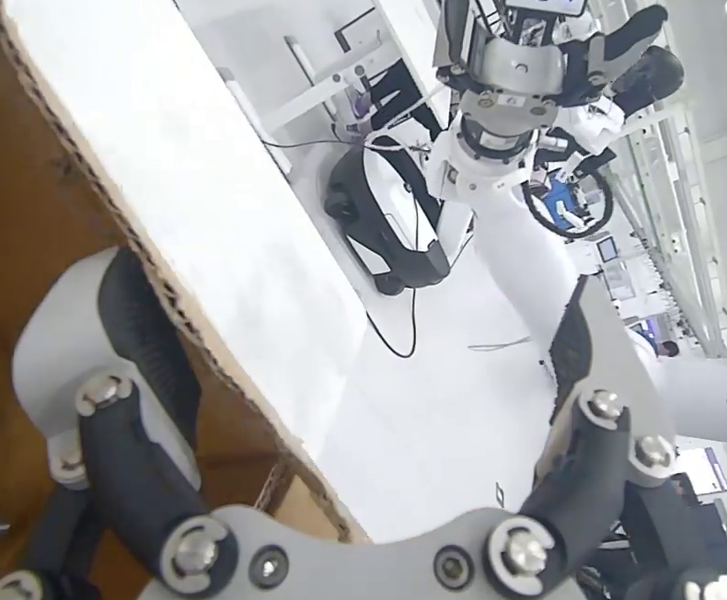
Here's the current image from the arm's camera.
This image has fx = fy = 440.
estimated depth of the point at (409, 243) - 6.1 ft
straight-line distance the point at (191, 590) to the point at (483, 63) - 1.0 ft
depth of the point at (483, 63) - 0.9 ft
